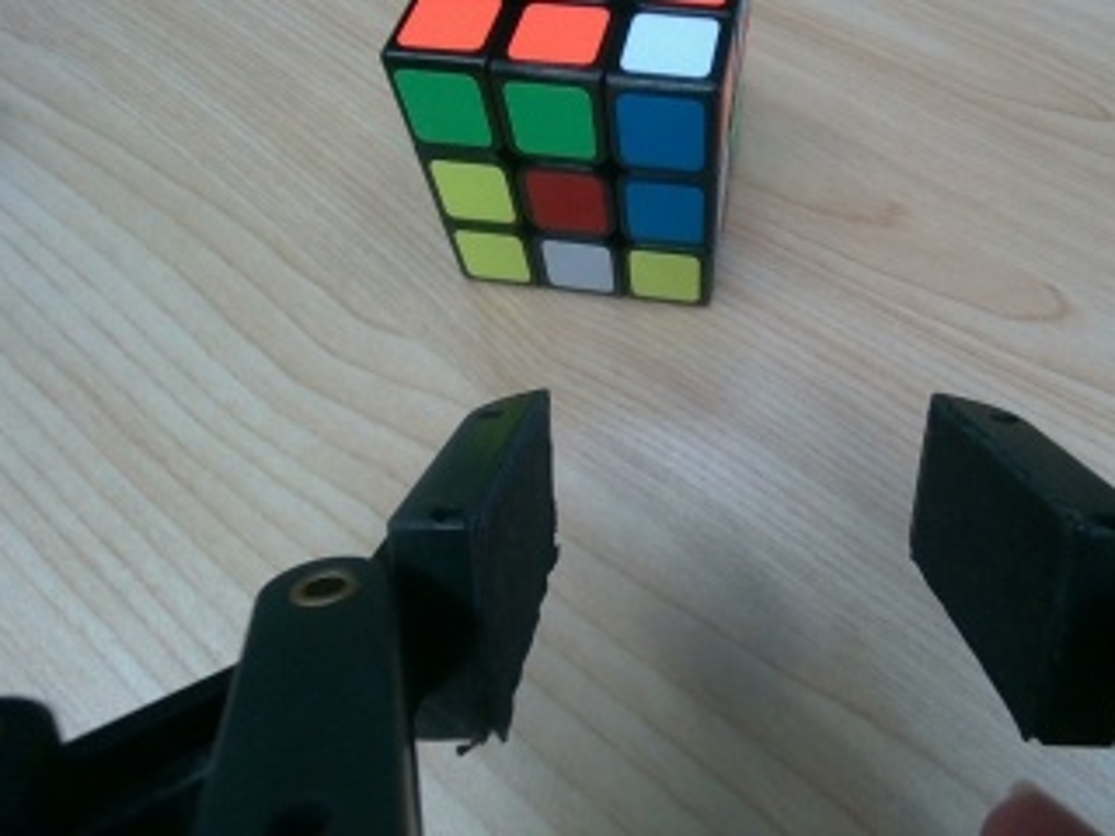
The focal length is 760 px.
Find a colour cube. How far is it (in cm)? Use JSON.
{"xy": [566, 95], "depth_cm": 12.0}
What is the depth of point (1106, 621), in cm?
7.3
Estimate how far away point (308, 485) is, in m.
0.146
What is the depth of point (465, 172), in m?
0.138
